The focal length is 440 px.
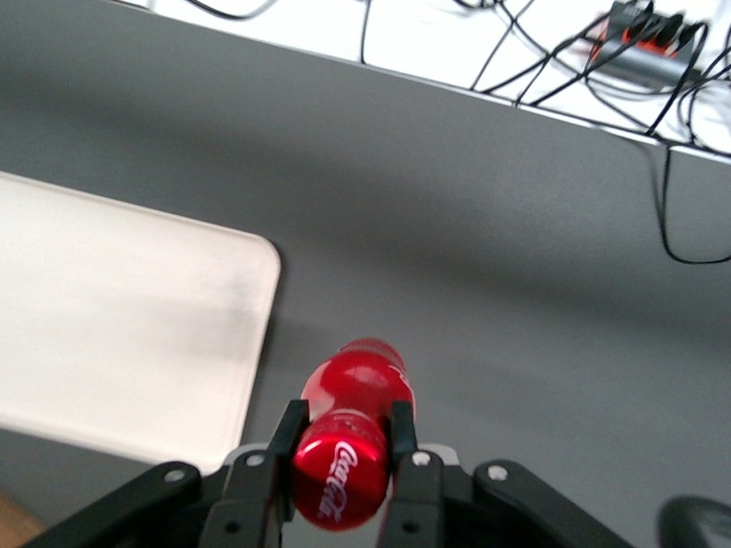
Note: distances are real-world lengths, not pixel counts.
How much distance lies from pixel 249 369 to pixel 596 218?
0.409m

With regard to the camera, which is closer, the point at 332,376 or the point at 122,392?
the point at 332,376

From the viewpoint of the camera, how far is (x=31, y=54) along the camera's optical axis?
461 millimetres

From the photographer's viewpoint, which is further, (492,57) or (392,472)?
(492,57)

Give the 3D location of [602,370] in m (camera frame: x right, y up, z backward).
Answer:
(0.254, -0.105, -0.479)

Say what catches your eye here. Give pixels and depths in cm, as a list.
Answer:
- bottle [348,441]: 11.6 cm

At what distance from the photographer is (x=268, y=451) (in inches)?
4.57

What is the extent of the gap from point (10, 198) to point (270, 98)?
0.300m

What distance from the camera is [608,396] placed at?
1.577 ft

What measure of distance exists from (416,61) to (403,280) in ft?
0.773

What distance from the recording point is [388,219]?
0.471 m

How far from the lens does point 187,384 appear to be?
47.9cm

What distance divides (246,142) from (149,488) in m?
0.421

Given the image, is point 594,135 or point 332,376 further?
point 594,135

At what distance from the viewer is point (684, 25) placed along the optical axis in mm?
453

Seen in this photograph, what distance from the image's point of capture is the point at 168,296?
0.475 m

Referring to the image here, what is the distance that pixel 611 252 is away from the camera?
47.3 centimetres

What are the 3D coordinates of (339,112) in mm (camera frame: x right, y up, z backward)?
(-33, 172, -464)
